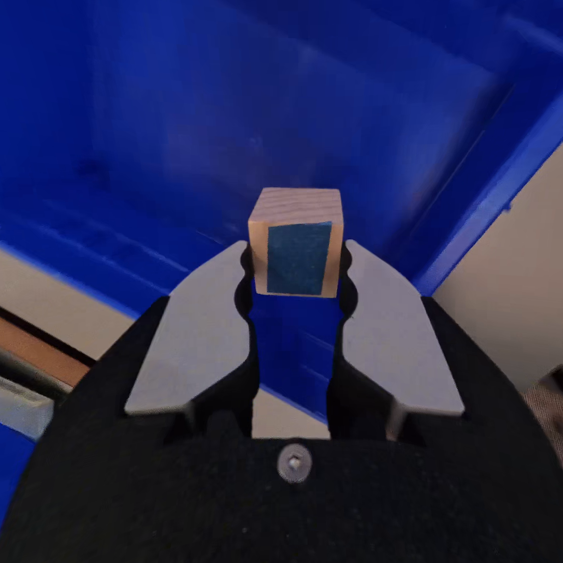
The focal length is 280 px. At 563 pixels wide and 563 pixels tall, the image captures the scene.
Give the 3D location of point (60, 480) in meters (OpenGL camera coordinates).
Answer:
(-0.039, -0.035, -0.055)

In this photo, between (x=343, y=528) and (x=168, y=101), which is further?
(x=168, y=101)

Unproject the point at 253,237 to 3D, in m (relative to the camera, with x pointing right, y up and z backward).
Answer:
(-0.011, 0.019, -0.119)

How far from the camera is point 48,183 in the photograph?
22.8 cm

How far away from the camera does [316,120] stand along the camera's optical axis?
184mm

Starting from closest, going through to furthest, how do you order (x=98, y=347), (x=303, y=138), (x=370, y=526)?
(x=370, y=526) < (x=303, y=138) < (x=98, y=347)

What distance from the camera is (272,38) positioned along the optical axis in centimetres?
17.0

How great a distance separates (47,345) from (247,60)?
45.5cm

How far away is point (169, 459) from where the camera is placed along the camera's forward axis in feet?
0.174

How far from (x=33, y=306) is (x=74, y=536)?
450 mm

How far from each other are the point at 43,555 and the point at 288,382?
0.468ft

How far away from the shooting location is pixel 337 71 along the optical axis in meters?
0.167

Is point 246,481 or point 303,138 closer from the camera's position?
point 246,481

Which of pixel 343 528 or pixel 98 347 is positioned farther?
pixel 98 347

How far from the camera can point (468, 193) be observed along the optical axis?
148mm

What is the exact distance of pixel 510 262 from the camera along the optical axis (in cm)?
19.1

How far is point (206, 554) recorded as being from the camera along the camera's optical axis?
43mm

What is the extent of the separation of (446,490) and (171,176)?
0.256 m

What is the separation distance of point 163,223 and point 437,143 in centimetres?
21.8

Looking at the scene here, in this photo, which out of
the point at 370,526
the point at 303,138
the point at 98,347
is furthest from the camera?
the point at 98,347

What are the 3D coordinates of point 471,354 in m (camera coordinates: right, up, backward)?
(0.049, -0.018, -0.071)

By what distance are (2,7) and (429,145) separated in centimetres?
25.4

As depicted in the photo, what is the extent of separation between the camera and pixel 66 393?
1.369ft
